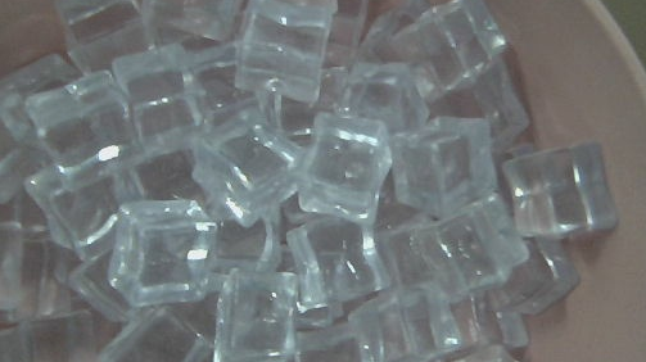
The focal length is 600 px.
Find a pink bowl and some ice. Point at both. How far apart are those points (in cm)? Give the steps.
Pink bowl: pixel (609, 349), depth ≈ 16.6 cm
Ice: pixel (165, 238), depth ≈ 16.7 cm
Difference across the image ≈ 12.8 cm
Depth difference = 16.7 - 16.6 = 0.1 cm
Straight-line distance = sqrt(difference across the image^2 + depth difference^2) = sqrt(12.8^2 + 0.1^2) = 12.8 cm
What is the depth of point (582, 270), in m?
0.177
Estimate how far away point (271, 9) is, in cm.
17.2
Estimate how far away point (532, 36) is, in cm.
17.3
